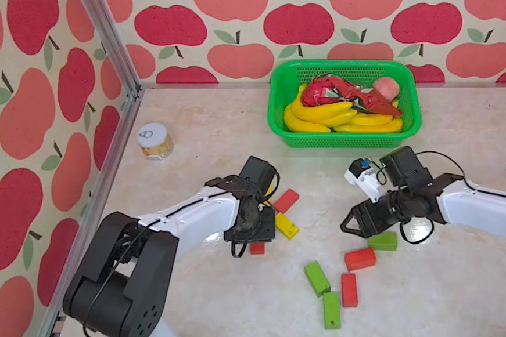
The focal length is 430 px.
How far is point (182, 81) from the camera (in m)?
1.260
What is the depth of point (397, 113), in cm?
110.1
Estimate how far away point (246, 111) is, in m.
1.181
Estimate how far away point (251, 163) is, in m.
0.780
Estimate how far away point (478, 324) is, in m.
0.829
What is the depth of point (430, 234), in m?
0.770
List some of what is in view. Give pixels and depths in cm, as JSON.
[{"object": "yellow banana bunch", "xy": [344, 118], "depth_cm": 104.9}, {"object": "green plastic basket", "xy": [286, 76], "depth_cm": 115.3}, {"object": "red block", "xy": [349, 281], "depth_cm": 86.3}, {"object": "red snack packet", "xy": [320, 91], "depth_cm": 110.4}, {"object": "pink peach toy", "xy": [390, 87], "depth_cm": 113.5}]
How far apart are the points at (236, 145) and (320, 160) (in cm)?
22.7
